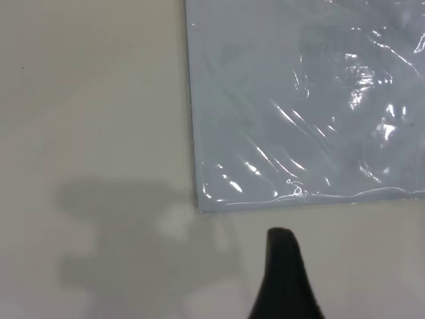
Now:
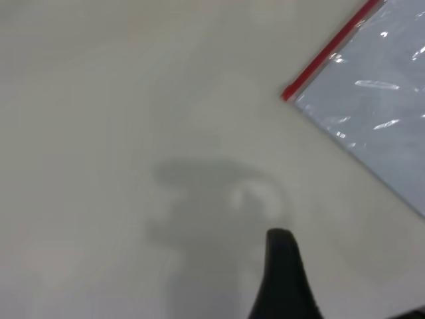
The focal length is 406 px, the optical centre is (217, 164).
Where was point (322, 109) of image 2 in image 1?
[273, 167]
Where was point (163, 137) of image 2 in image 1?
[77, 245]
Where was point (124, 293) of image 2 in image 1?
out of view
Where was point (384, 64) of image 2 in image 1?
[331, 101]
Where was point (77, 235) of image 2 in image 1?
out of view
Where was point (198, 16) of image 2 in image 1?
[96, 76]
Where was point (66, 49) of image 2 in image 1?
out of view
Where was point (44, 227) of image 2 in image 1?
out of view
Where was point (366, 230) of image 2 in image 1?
[352, 302]
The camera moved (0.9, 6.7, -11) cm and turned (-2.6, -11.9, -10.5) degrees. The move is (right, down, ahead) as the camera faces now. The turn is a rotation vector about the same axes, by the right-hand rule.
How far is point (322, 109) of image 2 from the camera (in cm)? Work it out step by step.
Match in image 1: (273, 167)
Lens distortion: small
With the camera's turn undone = (273, 167) rotated by (2.6, 11.9, 10.5) degrees = (362, 167)
Shift in y = 167 - 109 = 58 px
Pixels from centre = 167 - 164 = 3 px
Depth = (focal length · move down - pixels from centre · move ahead) / shift = (406 · 6.7 - 3 · (-11)) / 58 = (2720.2 - (-33)) / 58 = 2753.2 / 58 = 47.5 cm
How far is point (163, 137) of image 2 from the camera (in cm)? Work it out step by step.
Match in image 1: (77, 245)
Lens distortion: small
With the camera's turn undone = (77, 245) rotated by (2.6, 11.9, 10.5) degrees = (157, 205)
Shift in y = 205 - 137 = 68 px
Pixels from centre = 205 - 164 = 41 px
Depth = (focal length · move down - pixels from centre · move ahead) / shift = (406 · 6.7 - 41 · (-11)) / 68 = (2720.2 - (-451)) / 68 = 3171.2 / 68 = 46.6 cm
